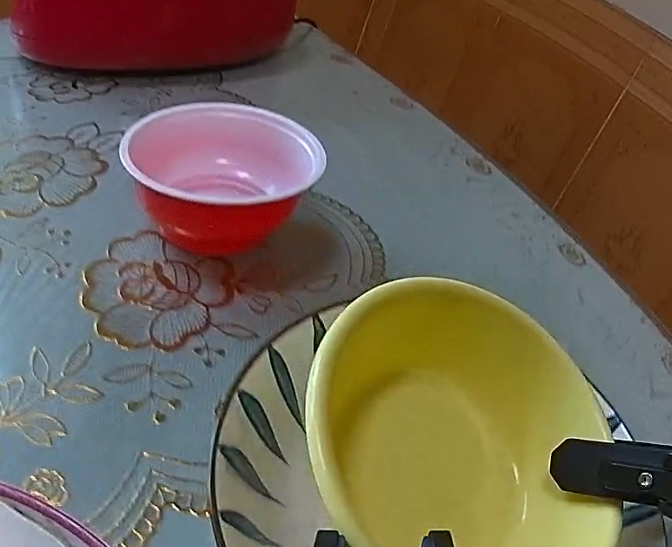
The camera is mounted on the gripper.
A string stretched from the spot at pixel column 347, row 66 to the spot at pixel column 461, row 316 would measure 513 mm.
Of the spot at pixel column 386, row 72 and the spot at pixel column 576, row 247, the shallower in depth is the spot at pixel column 576, row 247.
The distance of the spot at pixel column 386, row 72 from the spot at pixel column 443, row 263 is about 1401 mm.
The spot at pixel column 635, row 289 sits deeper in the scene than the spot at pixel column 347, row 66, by 432 mm.
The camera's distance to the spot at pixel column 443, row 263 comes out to 365 mm.
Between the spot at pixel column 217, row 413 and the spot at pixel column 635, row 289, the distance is 1086 mm.
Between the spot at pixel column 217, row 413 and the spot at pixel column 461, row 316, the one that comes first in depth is the spot at pixel column 461, row 316.
